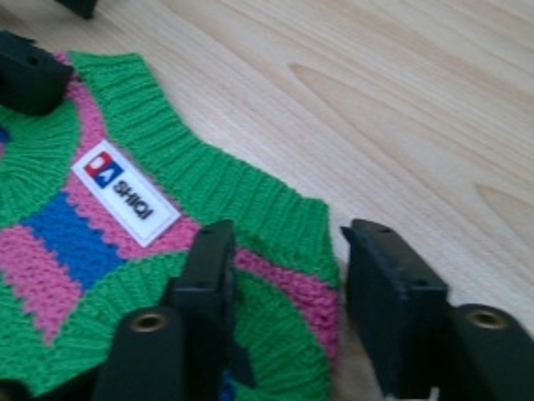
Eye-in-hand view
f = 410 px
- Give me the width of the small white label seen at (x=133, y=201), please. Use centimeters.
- 1.3 centimeters
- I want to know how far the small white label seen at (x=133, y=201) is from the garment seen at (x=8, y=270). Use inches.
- 1.4 inches
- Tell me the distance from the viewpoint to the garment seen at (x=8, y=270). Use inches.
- 3.9 inches
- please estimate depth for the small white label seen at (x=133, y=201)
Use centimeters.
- 10.6 centimeters
